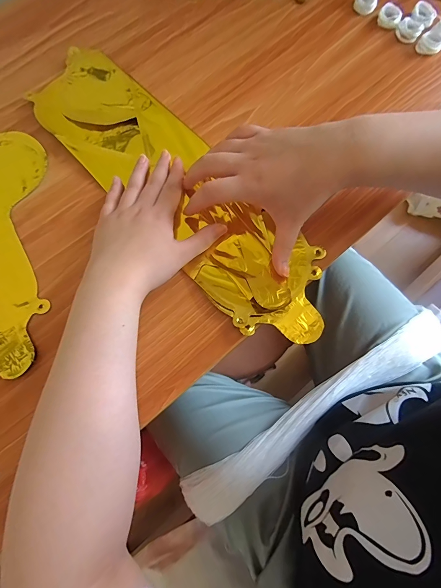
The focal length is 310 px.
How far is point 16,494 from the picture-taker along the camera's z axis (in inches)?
8.73

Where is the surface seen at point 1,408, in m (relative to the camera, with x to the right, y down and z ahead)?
(-0.203, 0.106, 0.288)

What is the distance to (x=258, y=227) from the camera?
0.333 metres

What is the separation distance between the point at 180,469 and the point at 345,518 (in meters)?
0.303

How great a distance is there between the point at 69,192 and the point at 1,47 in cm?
24.4

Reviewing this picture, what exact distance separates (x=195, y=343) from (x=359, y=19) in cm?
45.9

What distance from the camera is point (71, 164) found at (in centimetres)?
35.6

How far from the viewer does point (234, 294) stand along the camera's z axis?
315mm

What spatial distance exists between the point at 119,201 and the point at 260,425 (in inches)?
15.16

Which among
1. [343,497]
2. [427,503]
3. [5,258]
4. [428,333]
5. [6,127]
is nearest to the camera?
[427,503]

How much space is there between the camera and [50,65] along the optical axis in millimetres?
385

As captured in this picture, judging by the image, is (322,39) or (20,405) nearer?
(20,405)

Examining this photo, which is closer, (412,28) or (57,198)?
(57,198)

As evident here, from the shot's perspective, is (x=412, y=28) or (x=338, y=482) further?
(x=412, y=28)

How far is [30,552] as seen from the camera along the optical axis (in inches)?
8.17

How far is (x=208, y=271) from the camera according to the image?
0.322 meters

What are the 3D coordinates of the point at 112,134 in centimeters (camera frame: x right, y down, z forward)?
(-12.6, -18.6, 36.2)

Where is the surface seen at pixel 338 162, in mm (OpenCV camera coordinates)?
(100, -111, 263)

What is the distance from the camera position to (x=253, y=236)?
33.2 cm

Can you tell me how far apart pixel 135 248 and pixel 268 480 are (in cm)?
36.5

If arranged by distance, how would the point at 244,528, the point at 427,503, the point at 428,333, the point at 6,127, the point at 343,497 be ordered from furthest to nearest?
1. the point at 428,333
2. the point at 244,528
3. the point at 6,127
4. the point at 343,497
5. the point at 427,503

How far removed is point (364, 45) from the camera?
1.282 feet

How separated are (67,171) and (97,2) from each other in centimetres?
26.1
